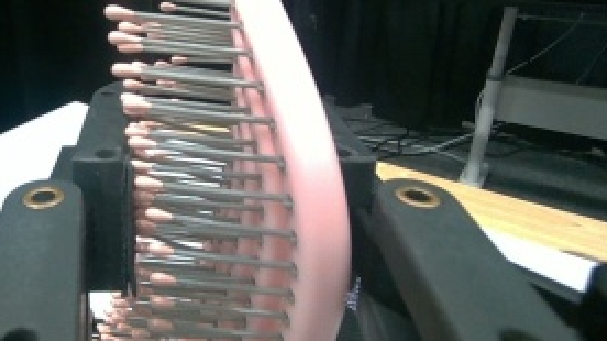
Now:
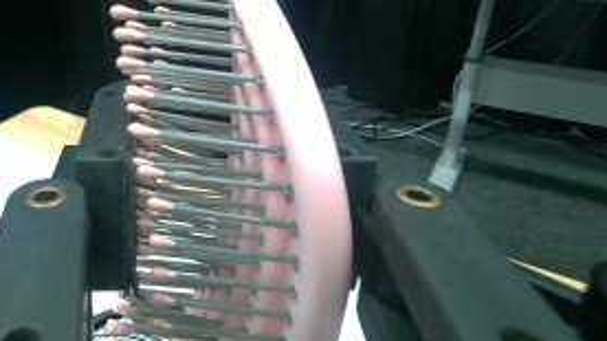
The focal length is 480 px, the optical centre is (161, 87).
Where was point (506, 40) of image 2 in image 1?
[527, 61]
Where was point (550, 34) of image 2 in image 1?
[569, 55]
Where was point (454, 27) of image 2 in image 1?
[476, 49]
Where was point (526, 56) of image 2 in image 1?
[546, 76]
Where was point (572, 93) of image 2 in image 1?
[591, 110]
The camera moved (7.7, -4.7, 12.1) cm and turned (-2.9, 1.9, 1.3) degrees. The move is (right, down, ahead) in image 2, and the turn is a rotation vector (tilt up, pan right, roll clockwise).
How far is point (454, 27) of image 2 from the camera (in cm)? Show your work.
In image 1: (476, 49)
Lens distortion: small
Corrected for the turn = (476, 49) rotated by (2.9, -1.9, -1.3) degrees = (454, 19)
Disparity in y = 19 − 27 = -8 px, too small to triangulate
Depth ≈ 162.5 cm
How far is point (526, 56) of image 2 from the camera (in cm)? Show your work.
In image 1: (546, 76)
Lens distortion: small
Corrected for the turn = (546, 76) rotated by (2.9, -1.9, -1.3) degrees = (521, 44)
Disparity in y = 44 − 56 = -12 px
Pixels from centre = 44 − 87 = -43 px
Depth = (focal length × move down − pixels from centre × move ahead) ÷ disparity = (480 × (-4.7) − (-43) × 12.1) ÷ (-12) = (-2256 − (-520.3)) ÷ (-12) = -1735.7 ÷ (-12) = 144.6 cm
